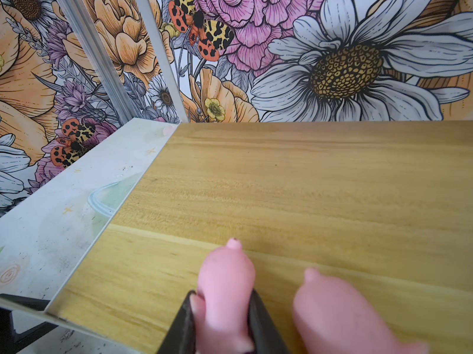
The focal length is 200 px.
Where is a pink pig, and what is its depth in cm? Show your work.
Position in the image: (226, 276)
Opposite edges: (195, 295), (249, 297)
Size in pixels = sqrt((249 - 195)^2 + (297 - 295)^2) = 54 px
Real size ≈ 2.4 cm
Distance = focal length * real size / size in pixels = 200 * 2.4 / 54 = 8.9 cm
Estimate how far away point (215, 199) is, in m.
0.15
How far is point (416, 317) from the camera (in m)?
0.09
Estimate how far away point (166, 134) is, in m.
0.56
